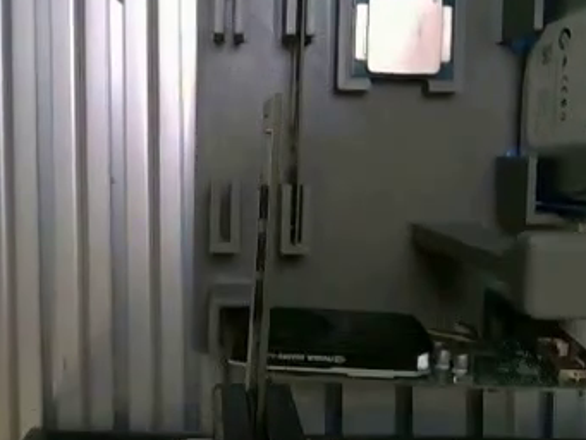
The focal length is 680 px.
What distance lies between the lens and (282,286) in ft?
1.208

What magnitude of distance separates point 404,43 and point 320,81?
4.6cm

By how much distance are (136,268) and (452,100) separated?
0.634 feet

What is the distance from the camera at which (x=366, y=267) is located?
1.225ft

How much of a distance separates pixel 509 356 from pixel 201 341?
6.13 inches

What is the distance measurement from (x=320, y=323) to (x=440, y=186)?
0.349ft

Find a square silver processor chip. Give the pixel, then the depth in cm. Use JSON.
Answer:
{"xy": [404, 33], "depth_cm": 35.3}

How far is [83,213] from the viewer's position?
1.188 ft

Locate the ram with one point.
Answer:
[267,243]

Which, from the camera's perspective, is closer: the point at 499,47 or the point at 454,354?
the point at 454,354

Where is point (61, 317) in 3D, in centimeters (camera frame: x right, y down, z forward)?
(-12.9, 5.4, 36.3)

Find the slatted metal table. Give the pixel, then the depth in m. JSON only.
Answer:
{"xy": [83, 122], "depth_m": 0.359}

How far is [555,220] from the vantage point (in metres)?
0.347

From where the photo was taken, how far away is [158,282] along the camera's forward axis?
0.370 m

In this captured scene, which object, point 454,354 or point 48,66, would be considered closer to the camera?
point 454,354

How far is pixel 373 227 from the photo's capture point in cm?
37.2

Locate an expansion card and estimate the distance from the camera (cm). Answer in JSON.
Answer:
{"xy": [406, 346], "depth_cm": 31.0}

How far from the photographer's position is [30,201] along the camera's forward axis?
0.356 meters

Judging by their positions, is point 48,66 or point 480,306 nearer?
point 48,66

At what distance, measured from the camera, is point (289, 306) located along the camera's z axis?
36.9 centimetres

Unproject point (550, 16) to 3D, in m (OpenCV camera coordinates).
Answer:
(0.124, -0.099, 0.343)
